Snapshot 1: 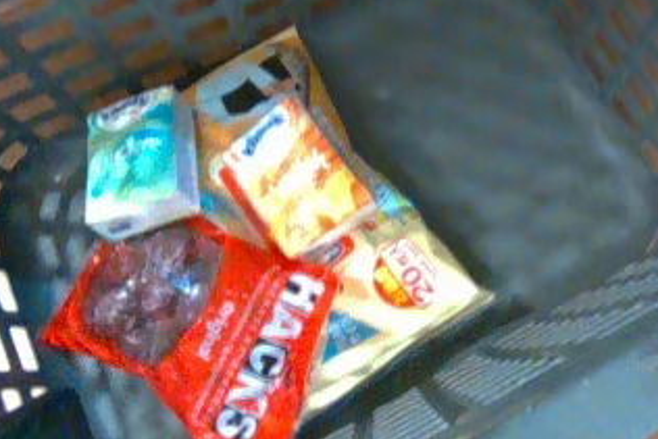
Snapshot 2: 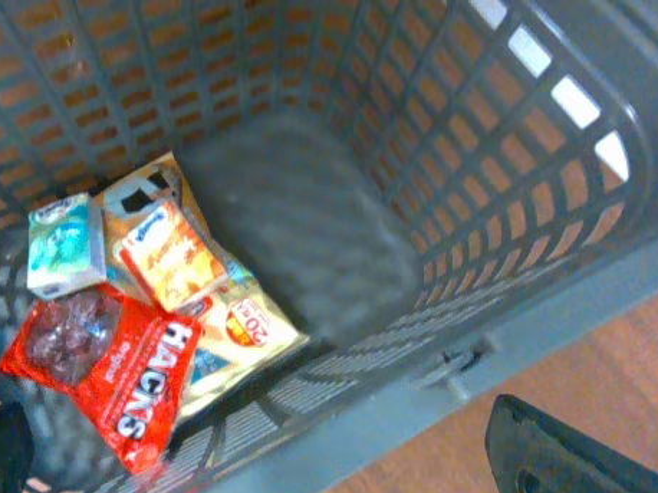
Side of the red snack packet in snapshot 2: left.
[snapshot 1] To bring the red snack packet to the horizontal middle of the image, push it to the right.
